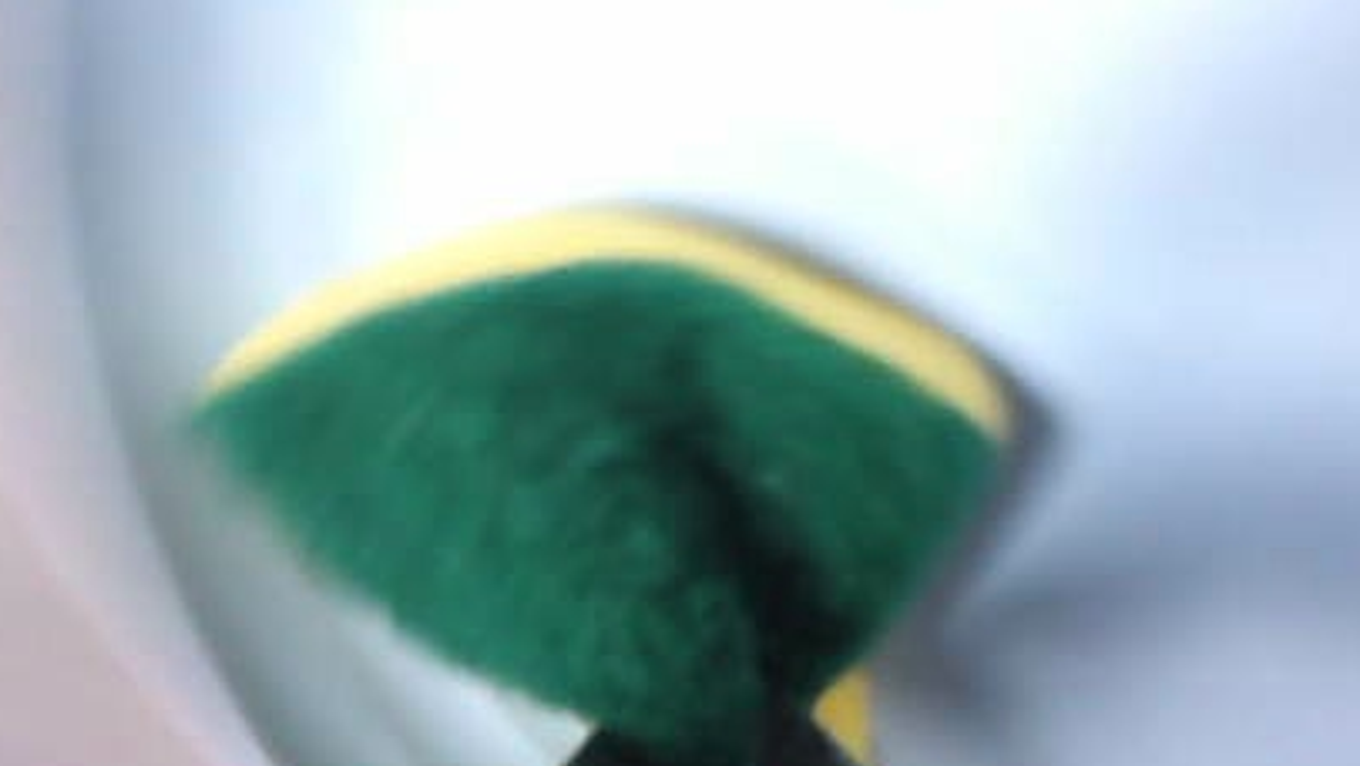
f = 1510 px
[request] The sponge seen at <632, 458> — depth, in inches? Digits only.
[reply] 6.3
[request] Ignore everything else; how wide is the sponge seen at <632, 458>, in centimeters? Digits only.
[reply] 5.7
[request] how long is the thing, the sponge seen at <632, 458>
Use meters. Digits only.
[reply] 0.085
